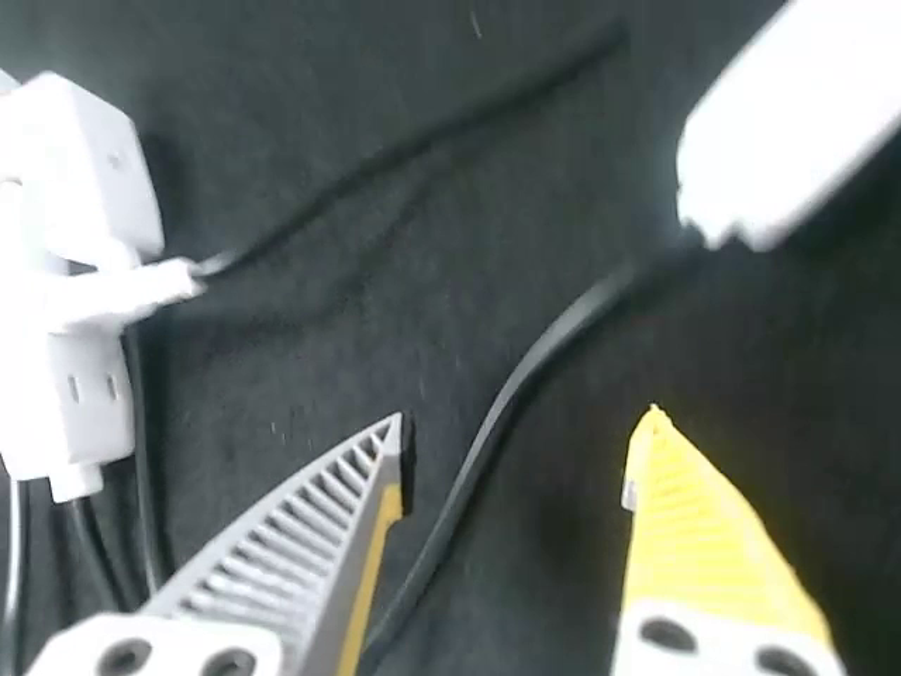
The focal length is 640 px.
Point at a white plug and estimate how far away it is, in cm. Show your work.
Pixel: (76, 190)
Edge pixels: (101, 100), (101, 487)
Span in pixels = 487 − 100 = 387 px
Physical span ≈ 10.7 cm
Distance from the camera = focal length × physical span / span in pixels = 640 × 10.7 / 387 = 17.7 cm
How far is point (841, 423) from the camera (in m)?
0.137
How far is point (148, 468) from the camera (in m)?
0.174
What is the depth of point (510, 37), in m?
0.180
